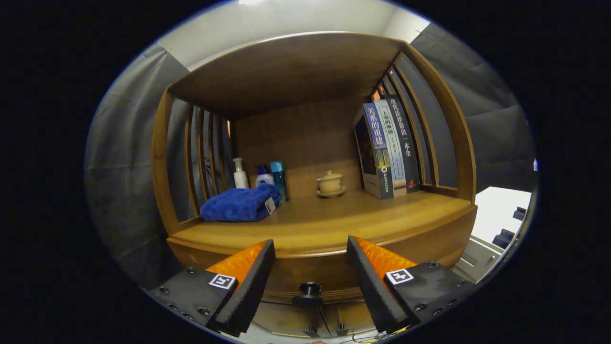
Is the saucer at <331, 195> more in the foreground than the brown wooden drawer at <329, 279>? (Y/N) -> N
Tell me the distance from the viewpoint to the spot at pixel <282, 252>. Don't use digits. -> sixteen centimetres
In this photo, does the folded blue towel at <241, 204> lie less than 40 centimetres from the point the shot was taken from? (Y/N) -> Y
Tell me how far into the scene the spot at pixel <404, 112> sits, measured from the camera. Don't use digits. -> twenty-nine centimetres
